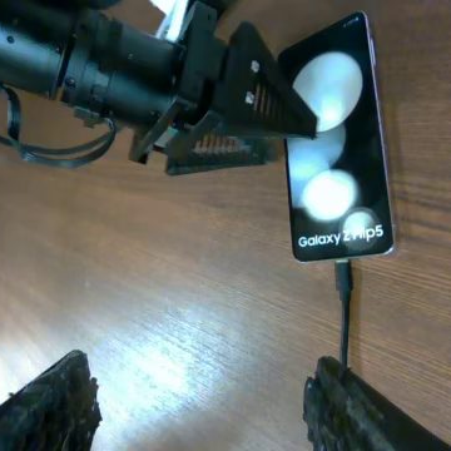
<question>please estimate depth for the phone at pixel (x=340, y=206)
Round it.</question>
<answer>27 centimeters</answer>
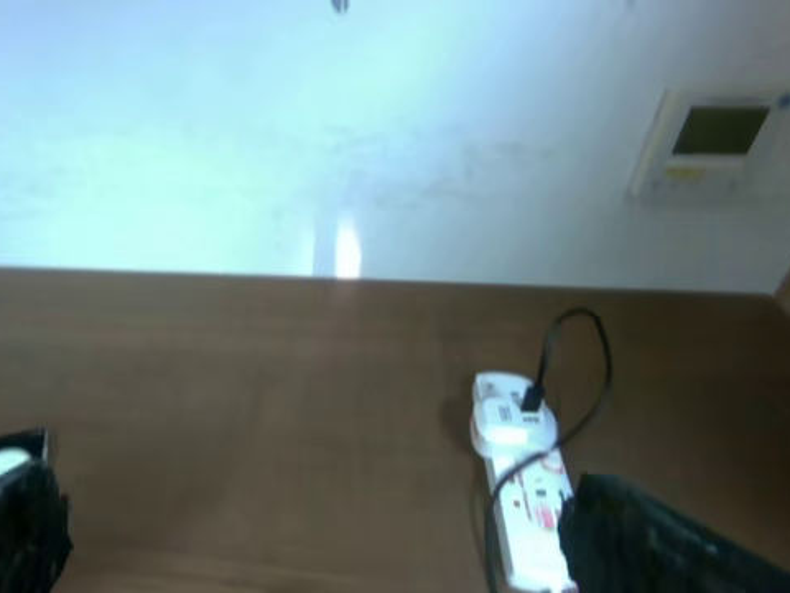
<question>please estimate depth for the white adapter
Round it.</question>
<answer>45 centimeters</answer>
